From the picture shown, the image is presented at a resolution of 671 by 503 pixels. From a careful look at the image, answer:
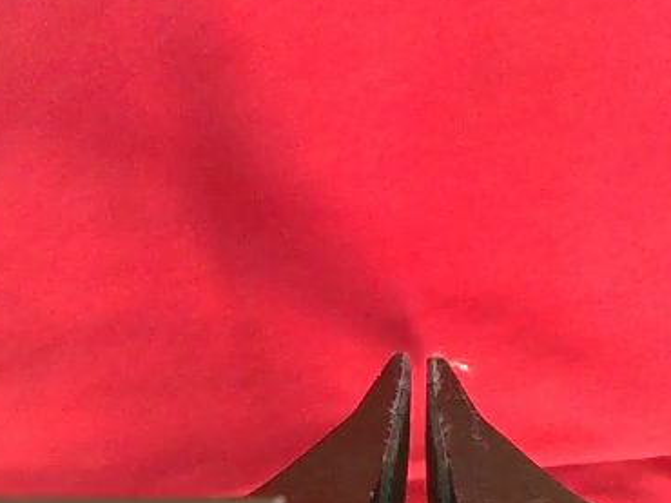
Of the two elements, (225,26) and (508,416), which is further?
(508,416)

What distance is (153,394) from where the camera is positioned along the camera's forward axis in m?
0.16

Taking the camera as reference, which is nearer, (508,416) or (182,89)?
(182,89)

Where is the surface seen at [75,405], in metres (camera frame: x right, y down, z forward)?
(-0.056, 0.034, 0.160)

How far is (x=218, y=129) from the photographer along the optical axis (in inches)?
5.90

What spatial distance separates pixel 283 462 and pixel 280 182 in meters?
0.07

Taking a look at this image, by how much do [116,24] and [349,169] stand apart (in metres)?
0.05

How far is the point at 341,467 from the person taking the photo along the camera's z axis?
0.09 metres

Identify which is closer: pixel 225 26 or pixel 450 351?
pixel 225 26

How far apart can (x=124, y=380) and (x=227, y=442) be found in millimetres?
27

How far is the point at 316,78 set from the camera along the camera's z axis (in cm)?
15.0

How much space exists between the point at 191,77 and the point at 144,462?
8.6 centimetres

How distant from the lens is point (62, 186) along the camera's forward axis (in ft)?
0.50

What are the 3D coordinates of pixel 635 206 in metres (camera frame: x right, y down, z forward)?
(0.071, -0.011, 0.162)

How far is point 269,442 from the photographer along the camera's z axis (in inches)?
6.59

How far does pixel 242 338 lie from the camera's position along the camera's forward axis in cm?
16.1

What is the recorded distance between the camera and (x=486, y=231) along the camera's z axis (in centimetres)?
16.0

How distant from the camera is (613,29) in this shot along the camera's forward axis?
0.15 m

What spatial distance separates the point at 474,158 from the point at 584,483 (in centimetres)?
8.9

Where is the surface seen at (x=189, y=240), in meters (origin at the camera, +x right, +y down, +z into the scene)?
(-0.031, -0.002, 0.157)

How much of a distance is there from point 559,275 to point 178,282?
0.09 m
